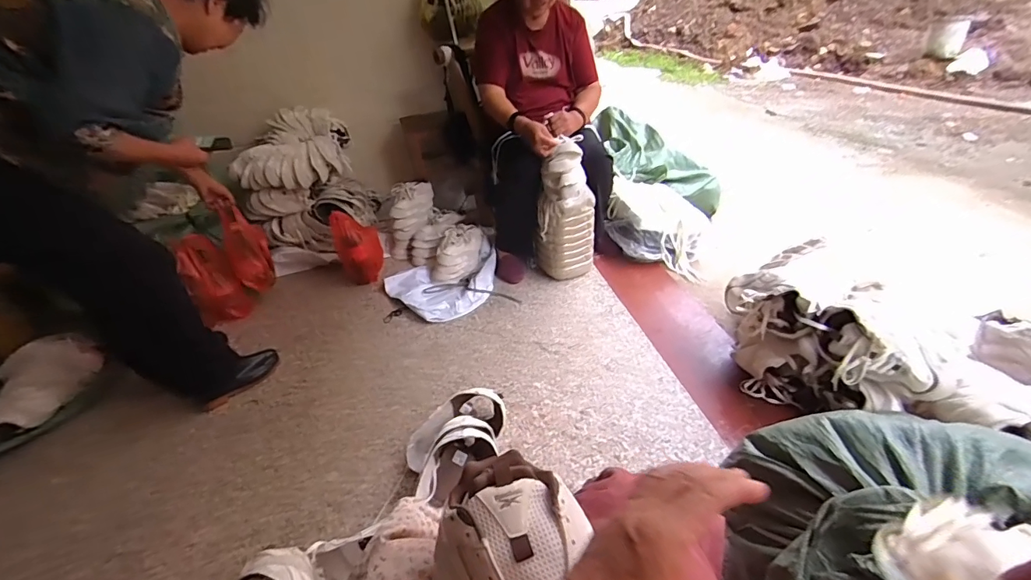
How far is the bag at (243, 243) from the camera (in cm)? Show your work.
Edges: (227, 204), (262, 292)
Actual size ≈ 32.0 cm
Size in the image = √((262 - 227)² + (292 - 204)²) = 95 px
Focal length ≈ 450 px
Distance from the camera = focal length × actual size / size in the image = 450 × 32.0 / 95 = 151.6 cm
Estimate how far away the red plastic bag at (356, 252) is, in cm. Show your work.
Edges: (340, 211), (362, 284)
Actual size ≈ 27.8 cm
Size in the image = √((362 - 340)² + (284 - 211)²) = 76 px
Distance from the camera = focal length × actual size / size in the image = 450 × 27.8 / 76 = 164.6 cm
